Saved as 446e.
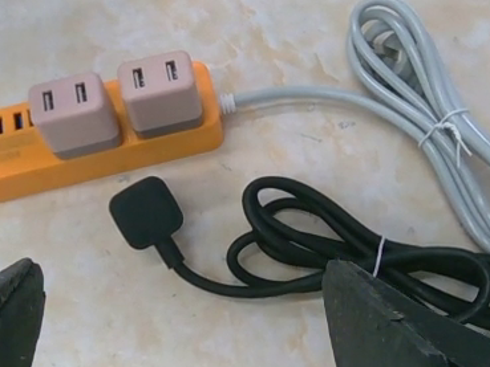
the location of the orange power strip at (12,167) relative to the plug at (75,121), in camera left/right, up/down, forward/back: 4.6cm to the left, 2.3cm down and 4.0cm forward
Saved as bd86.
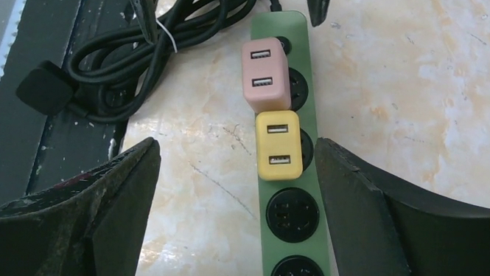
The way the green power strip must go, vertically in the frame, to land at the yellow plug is down.
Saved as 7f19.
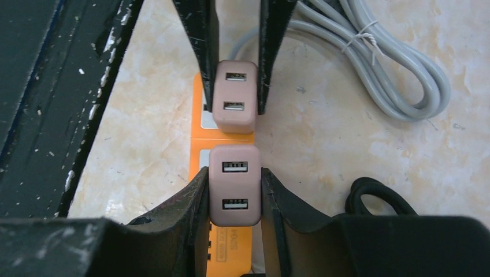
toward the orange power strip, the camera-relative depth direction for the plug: farther
